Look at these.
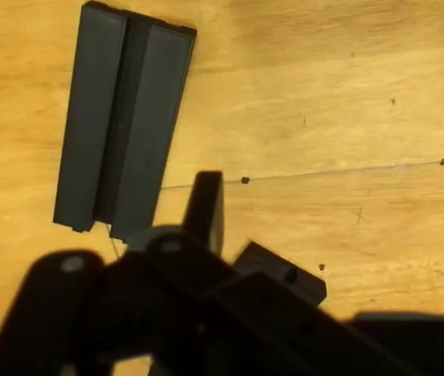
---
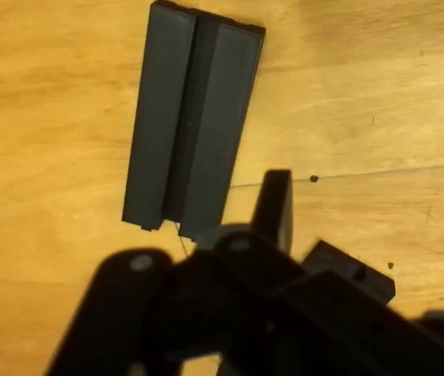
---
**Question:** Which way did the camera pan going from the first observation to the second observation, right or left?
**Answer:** left

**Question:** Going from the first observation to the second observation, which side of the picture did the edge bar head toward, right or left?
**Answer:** right

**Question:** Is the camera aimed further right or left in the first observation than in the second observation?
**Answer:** right

